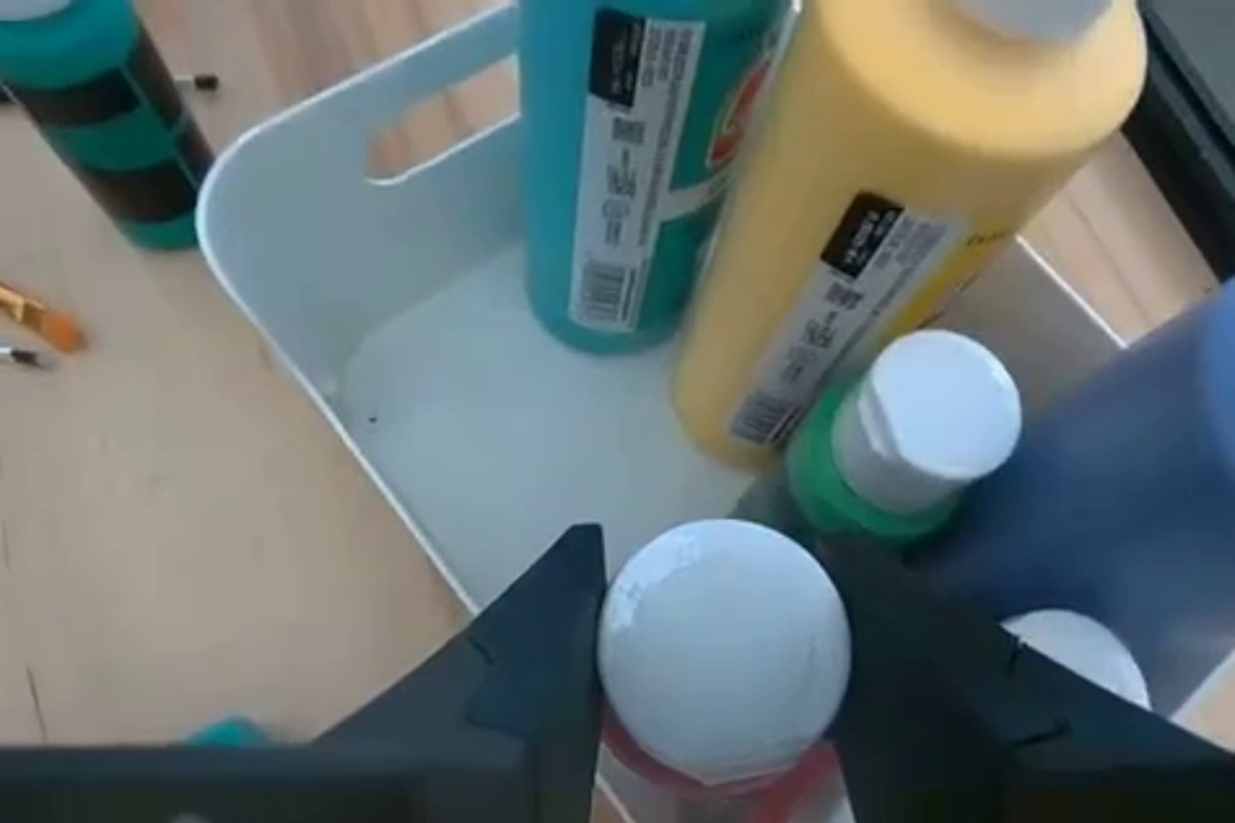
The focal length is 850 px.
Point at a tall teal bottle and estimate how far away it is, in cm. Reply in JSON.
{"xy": [68, 50], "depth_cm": 17.6}
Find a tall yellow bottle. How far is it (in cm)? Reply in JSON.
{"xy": [950, 99], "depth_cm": 11.2}
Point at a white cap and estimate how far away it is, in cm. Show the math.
Position in the image: (725, 626)
Edges: (725, 520), (725, 782)
Size in the image = 782 − 520 = 262 px
True size ≈ 2.6 cm
Distance = focal length × true size / size in the image = 850 × 2.6 / 262 = 8.4 cm
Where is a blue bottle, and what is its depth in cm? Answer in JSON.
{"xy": [1233, 497], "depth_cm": 10.7}
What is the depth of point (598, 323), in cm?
22.3
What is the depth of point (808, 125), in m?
0.126
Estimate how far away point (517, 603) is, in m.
0.082
